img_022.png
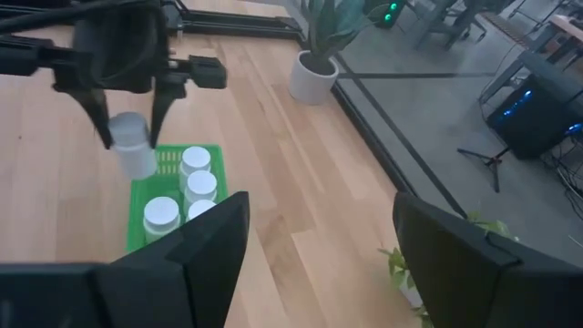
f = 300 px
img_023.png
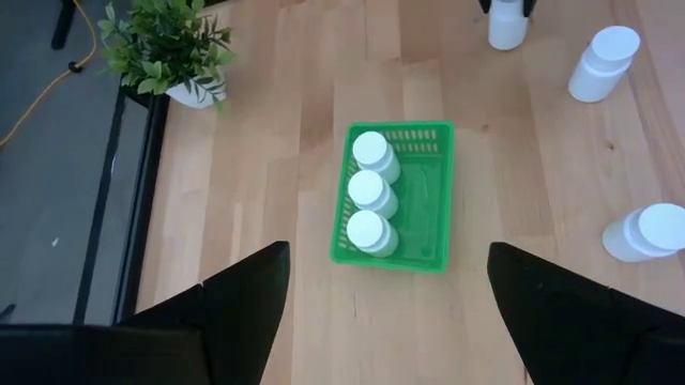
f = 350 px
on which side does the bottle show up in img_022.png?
Left.
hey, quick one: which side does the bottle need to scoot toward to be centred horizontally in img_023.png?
Left.
